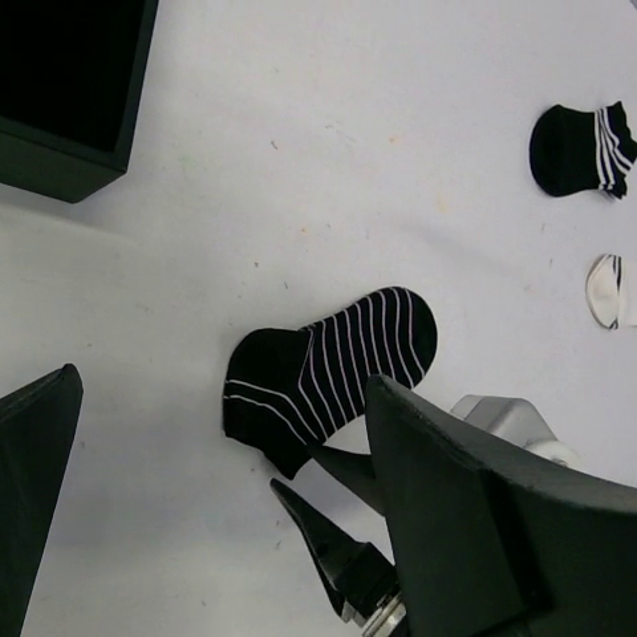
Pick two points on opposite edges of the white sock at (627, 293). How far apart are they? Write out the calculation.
Real size ≈ 7.4 cm
Edge pixels: (627, 260), (627, 325)
Size in the image = 325 − 260 = 65 px
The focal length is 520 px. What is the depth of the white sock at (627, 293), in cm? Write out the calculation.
Depth = focal length × real size ÷ size in the image = 520 × 7.4 ÷ 65 = 59.2 cm
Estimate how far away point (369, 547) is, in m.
0.198
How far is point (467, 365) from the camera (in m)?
0.436
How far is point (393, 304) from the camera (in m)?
0.377
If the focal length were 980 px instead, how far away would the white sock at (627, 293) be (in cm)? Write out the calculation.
Depth = focal length × real size ÷ size in the image = 980 × 7.4 ÷ 65 = 111.6 cm
